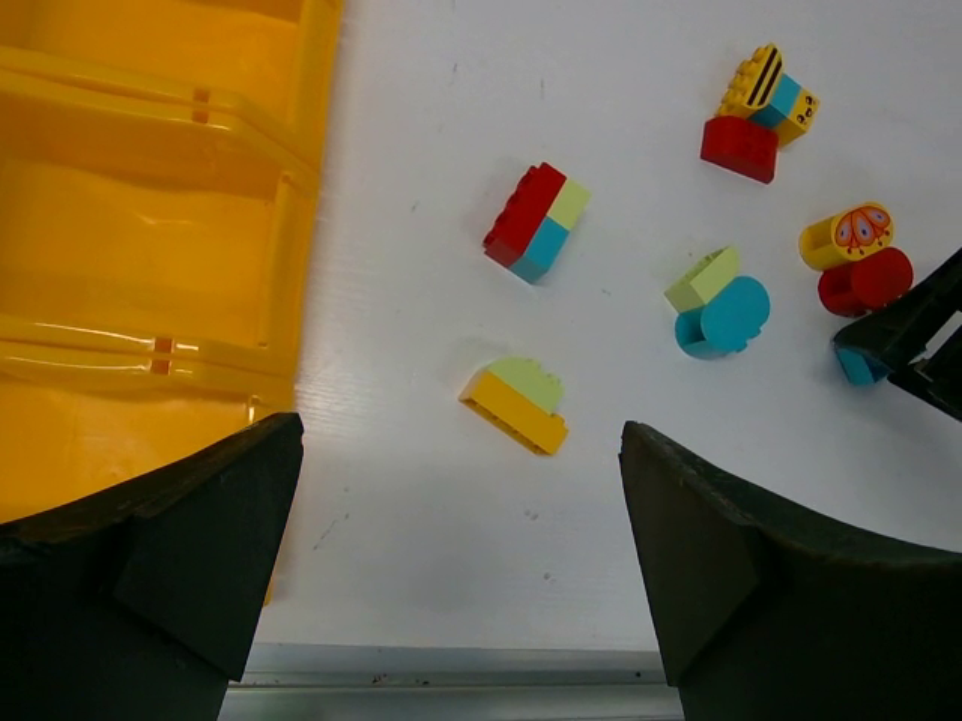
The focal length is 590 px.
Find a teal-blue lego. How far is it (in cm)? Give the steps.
Pixel: (549, 239)
Opposite edges: (522, 279), (560, 224)
Span in pixels = √((560 - 522)² + (279 - 224)²) = 67 px
Real span ≈ 4.3 cm
Depth = focal length · real span / span in pixels = 590 · 4.3 / 67 = 37.9 cm
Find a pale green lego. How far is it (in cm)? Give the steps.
Pixel: (522, 374)
Opposite edges: (502, 359), (560, 400)
Span in pixels = √((560 - 502)² + (400 - 359)²) = 71 px
Real span ≈ 4.4 cm
Depth = focal length · real span / span in pixels = 590 · 4.4 / 71 = 36.6 cm
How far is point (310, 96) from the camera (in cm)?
33.3
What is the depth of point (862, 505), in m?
0.451
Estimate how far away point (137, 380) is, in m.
0.266
